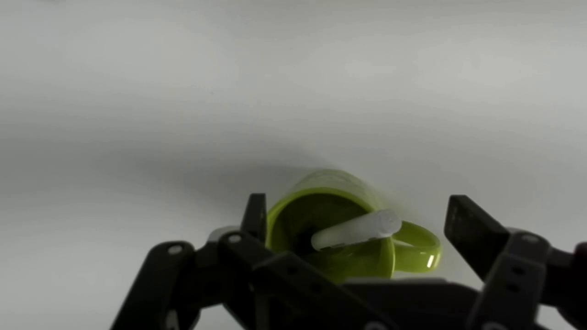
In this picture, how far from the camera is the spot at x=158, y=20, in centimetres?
30.5 centimetres
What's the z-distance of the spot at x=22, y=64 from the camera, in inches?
13.1 inches
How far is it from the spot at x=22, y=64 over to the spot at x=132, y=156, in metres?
0.144 metres
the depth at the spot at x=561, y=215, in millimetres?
272 millimetres
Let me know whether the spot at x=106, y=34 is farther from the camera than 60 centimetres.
no
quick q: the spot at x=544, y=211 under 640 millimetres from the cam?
yes
